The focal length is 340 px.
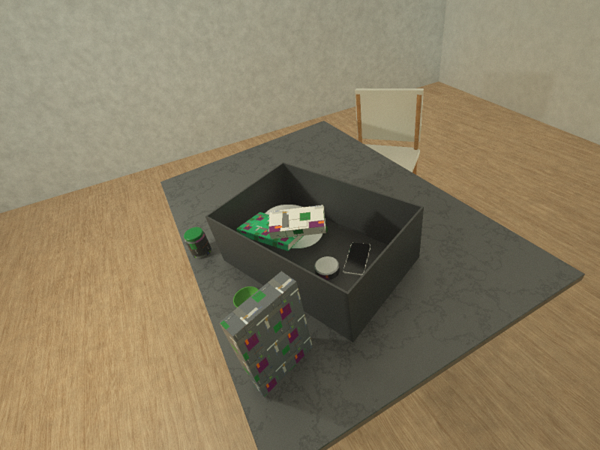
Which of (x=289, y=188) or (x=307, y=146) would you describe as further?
(x=307, y=146)

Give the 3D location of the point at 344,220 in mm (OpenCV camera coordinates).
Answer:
(174, -16, 1335)

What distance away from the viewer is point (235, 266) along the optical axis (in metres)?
1.283

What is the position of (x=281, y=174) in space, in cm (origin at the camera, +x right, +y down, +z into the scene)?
(-7.5, -20.7, 140.1)

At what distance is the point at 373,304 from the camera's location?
100.2 cm

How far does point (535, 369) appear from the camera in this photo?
1546 millimetres

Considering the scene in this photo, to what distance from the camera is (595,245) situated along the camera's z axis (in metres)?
2.010

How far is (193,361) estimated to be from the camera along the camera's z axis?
72.76 inches

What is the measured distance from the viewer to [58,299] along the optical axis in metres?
2.385

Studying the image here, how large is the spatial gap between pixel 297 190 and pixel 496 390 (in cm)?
123.3

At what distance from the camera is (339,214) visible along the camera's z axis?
133.3 cm

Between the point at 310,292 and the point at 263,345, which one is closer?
the point at 263,345

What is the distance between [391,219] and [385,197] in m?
0.086

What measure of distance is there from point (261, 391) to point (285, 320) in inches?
8.31

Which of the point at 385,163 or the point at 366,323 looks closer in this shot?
the point at 366,323

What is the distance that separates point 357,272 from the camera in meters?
1.160

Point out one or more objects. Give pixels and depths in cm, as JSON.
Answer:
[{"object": "phone", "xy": [357, 259], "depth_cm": 120.6}, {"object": "can", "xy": [327, 268], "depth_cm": 116.1}, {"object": "box", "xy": [269, 332], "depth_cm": 80.6}]

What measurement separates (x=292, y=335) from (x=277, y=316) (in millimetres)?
111
